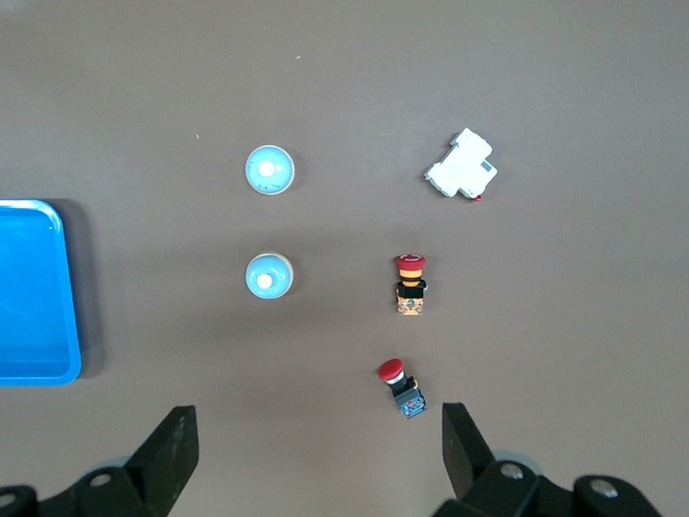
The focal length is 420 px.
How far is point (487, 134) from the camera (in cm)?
53.7
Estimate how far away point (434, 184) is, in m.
0.54
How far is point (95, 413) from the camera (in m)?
0.63
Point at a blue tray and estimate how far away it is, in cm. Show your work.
Location: (39, 344)
Edge pixels: (40, 201), (40, 385)
Size in pixels = 385 − 201 = 184 px
True size ≈ 26.1 cm
Distance from the camera = focal length × true size ÷ size in pixels = 420 × 26.1 ÷ 184 = 59.6 cm
